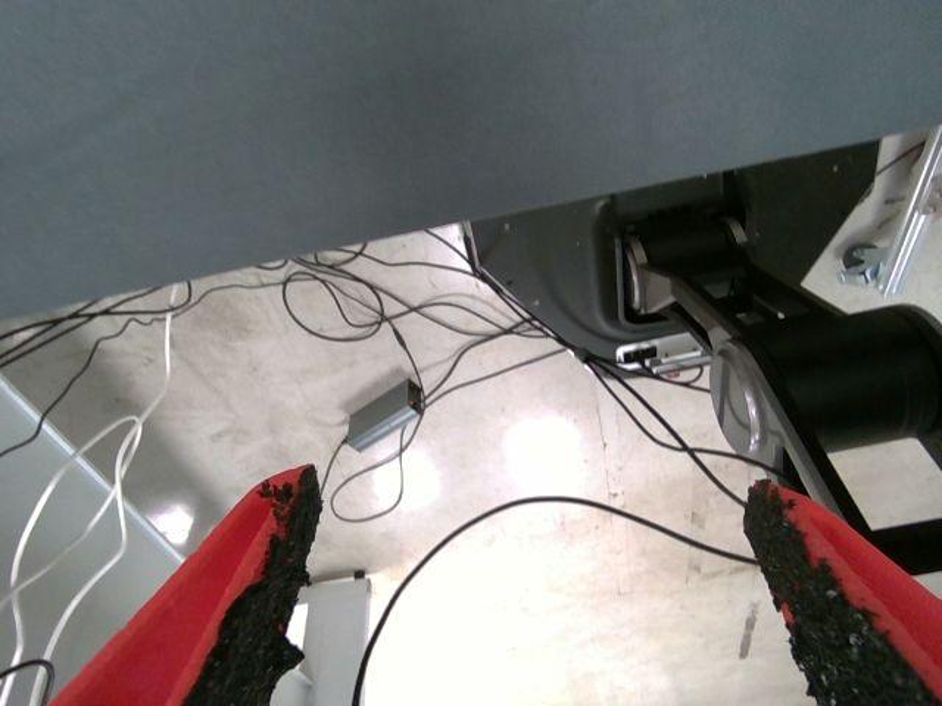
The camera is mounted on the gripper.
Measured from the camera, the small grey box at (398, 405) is 1.51 m away.
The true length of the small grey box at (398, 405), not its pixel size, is 0.24 m.
